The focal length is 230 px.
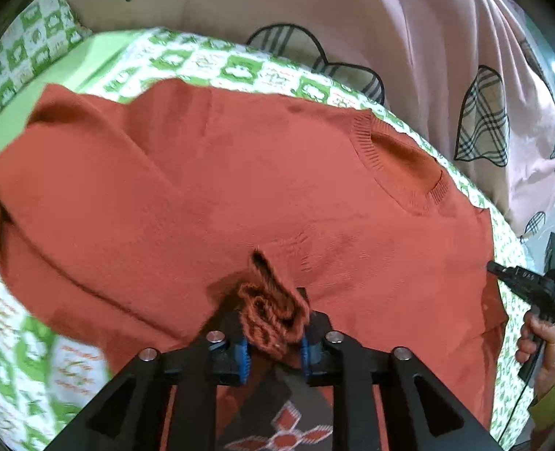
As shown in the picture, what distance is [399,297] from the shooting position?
16.7 cm

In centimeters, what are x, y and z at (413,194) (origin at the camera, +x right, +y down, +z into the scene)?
(15.4, -3.6, 22.2)

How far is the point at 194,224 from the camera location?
0.124 metres

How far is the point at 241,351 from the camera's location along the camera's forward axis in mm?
75

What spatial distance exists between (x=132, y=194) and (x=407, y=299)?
8.80 inches

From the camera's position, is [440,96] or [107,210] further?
[440,96]

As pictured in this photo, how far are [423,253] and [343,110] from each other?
0.173 meters

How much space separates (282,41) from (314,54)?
44mm

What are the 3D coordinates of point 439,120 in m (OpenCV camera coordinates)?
(0.264, -0.174, 0.270)

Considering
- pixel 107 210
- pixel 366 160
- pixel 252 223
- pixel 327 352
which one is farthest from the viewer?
pixel 366 160

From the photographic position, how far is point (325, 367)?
0.068 metres

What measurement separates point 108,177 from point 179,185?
1.84 inches

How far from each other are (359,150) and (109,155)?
0.217 m

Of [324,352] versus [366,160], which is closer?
[324,352]

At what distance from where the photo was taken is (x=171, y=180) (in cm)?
12.4

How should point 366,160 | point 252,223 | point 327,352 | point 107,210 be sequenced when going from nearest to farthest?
1. point 327,352
2. point 107,210
3. point 252,223
4. point 366,160

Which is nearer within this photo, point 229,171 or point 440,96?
point 229,171

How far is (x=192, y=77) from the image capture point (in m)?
0.179

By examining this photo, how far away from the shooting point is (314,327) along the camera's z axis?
8.9 centimetres

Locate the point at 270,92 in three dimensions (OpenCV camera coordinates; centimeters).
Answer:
(-0.6, -12.8, 19.2)

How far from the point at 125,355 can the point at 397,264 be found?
212mm

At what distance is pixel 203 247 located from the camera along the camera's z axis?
12.0 cm

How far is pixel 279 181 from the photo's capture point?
163 millimetres
